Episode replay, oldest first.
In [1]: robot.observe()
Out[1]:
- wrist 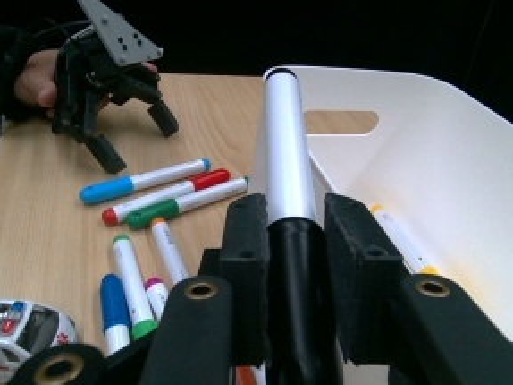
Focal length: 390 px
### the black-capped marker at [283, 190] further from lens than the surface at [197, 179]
No.

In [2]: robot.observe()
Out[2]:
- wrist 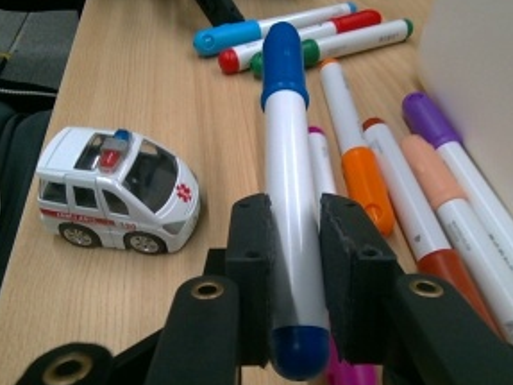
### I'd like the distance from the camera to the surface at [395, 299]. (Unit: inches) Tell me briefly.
The surface at [395, 299] sits 2.7 inches from the camera.

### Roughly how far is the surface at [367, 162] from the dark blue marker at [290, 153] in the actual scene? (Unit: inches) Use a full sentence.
The surface at [367, 162] and the dark blue marker at [290, 153] are 2.4 inches apart.

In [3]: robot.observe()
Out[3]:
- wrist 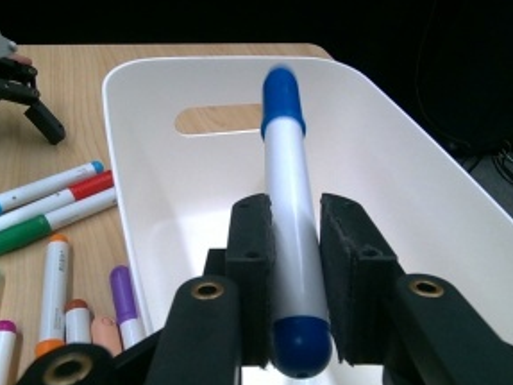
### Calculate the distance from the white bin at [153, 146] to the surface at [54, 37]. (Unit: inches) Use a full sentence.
The white bin at [153, 146] and the surface at [54, 37] are 32.9 inches apart.

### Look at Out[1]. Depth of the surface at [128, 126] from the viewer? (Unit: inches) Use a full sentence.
Measured from the camera, the surface at [128, 126] is 18.7 inches away.

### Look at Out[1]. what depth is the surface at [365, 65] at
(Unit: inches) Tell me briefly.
The scene depth at the surface at [365, 65] is 53.4 inches.

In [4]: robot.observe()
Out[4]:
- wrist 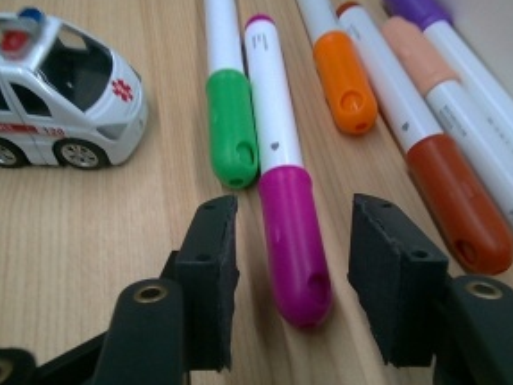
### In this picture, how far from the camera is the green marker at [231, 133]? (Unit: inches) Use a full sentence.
Looking through the camera, the green marker at [231, 133] is about 5.2 inches away.

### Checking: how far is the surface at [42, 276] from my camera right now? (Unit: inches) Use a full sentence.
Relative to the camera, the surface at [42, 276] sits at a depth of 4.6 inches.

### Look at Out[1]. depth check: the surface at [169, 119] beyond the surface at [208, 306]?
Yes.

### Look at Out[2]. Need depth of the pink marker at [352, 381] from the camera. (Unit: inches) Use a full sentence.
Along the camera's viewing axis, the pink marker at [352, 381] is 3.9 inches out.

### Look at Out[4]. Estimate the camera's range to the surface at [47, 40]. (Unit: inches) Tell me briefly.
The depth of the surface at [47, 40] is 4.7 inches.

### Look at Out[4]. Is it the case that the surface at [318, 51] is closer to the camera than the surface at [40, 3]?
Yes.

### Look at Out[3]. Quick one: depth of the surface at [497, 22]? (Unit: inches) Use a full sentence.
The surface at [497, 22] appears at a camera distance of 51.2 inches.

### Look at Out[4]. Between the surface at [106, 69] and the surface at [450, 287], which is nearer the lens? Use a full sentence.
In the depth comparison of the surface at [450, 287] and the surface at [106, 69], the closer one is the surface at [450, 287].

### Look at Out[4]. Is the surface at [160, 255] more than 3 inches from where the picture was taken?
Yes.

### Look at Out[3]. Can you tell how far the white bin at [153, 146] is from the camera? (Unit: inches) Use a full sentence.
Measured from the camera, the white bin at [153, 146] is 11.1 inches away.

